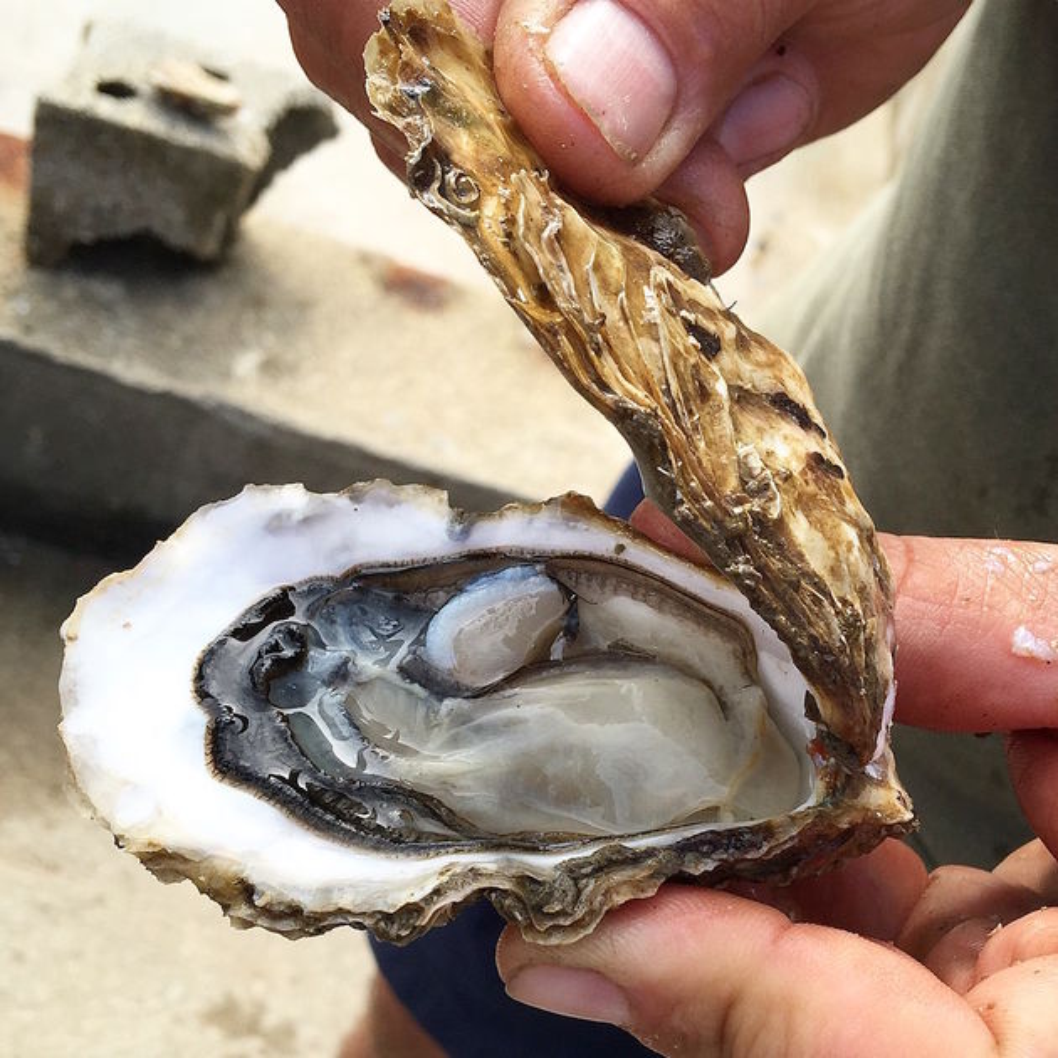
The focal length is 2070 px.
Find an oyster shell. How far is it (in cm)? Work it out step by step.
Position in the image: (439, 731)
Opposite edges: (62, 677), (889, 758)
Size in the image = √((889 − 62)² + (758 − 677)²) = 831 px
True size ≈ 9.8 cm
Depth = focal length × true size / size in the image = 2070 × 9.8 / 831 = 24.4 cm
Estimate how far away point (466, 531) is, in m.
0.25
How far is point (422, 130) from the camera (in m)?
0.20
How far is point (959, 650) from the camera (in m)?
0.25
